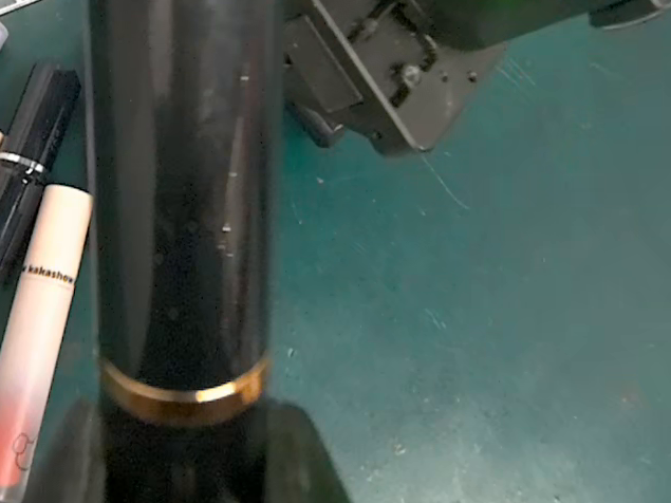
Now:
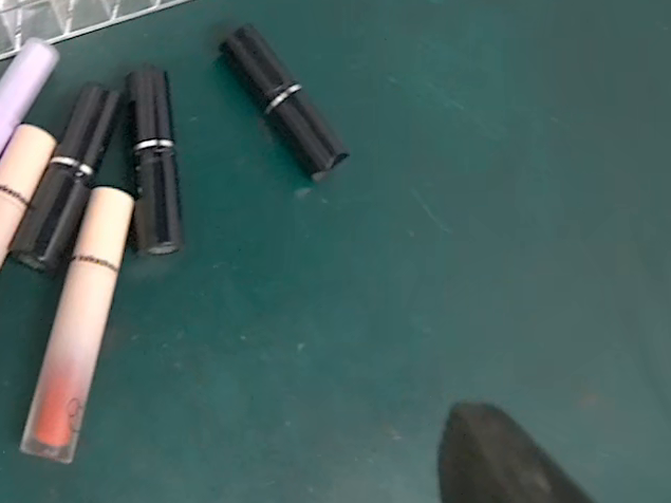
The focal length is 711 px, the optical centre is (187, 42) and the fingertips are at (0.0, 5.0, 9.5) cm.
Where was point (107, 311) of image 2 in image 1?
[61, 329]
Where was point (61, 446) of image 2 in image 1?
[9, 487]
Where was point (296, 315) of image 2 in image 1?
[286, 315]
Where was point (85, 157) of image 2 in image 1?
[34, 152]
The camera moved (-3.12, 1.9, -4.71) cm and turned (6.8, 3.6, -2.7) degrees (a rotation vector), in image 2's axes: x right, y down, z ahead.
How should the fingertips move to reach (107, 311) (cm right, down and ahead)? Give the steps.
Same point in image 1: (61, 329)
Lens distortion: small
With the camera's turn undone = (61, 329) rotated by (-6.8, -3.6, 2.7) degrees = (-11, 430)
Shift in y = 430 - 311 = 119 px
Pixels from centre = 430 - 42 = 388 px
Depth = (focal length * move down - pixels from centre * move ahead) / shift = (711 * 1.9 - 388 * (-4.71)) / 119 = (1350.9 - (-1827.48)) / 119 = 3178.38 / 119 = 26.7 cm
Right of the camera ≈ -3.0 cm
Down from the camera ≈ 9.5 cm
From the fingertips = (right, down, depth) - fingertips = (-3.0, 9.5, 26.7) - (0.0, 5.0, 9.5) = (-3.0, 4.5, 17.2) cm
Between the fingers? no
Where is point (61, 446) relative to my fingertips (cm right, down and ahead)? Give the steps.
Same point in image 1: (9, 487)
Lens distortion: small
With the camera's turn undone = (9, 487) rotated by (-6.8, -3.6, 2.7) degrees = (-83, 614)
Shift in y = 614 - 446 = 168 px
Pixels from centre = 614 - 42 = 572 px
Depth = (focal length * move down - pixels from centre * move ahead) / shift = (711 * 1.9 - 572 * (-4.71)) / 168 = (1350.9 - (-2694.12)) / 168 = 4045.02 / 168 = 24.1 cm
Right of the camera ≈ -4.2 cm
Down from the camera ≈ 12.9 cm
From the fingertips = (right, down, depth) - fingertips = (-4.2, 12.9, 24.1) - (0.0, 5.0, 9.5) = (-4.2, 7.9, 14.6) cm
Between the fingers? no
